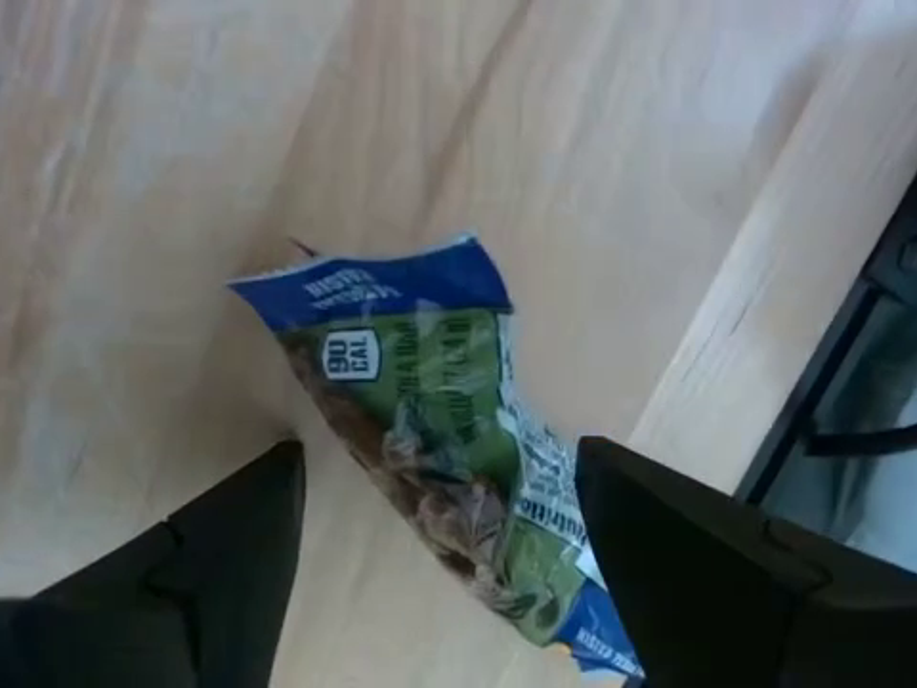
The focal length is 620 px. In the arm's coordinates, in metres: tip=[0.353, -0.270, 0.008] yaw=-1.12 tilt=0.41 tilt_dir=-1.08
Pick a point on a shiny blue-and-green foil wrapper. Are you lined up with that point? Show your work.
Shiny blue-and-green foil wrapper: pixel (442, 450)
Spot straight below the gripper: (437, 457)
Offset right in the picture: about -0.005 m
Offset up in the picture: about 0.007 m
Picture right, in the arm's axes = (cos(yaw), sin(yaw)) = (cos(-1.12), sin(-1.12)) = (0.436, -0.900)
Picture up, in the arm's axes = (-sin(yaw), cos(yaw)) = (0.900, 0.436)
Move = offset right * picture right + offset up * picture up = -0.005 * (0.436, -0.900) + 0.007 * (0.900, 0.436) = (0.004, 0.008) m
New position = tip + move = (0.353, -0.270) + (0.004, 0.008) = (0.357, -0.262) m
Distance to move = sqrt(0.004^2 + 0.008^2) = 0.009 m
Lined up (within 0.02 m)? 0.009 < 0.02, so yes
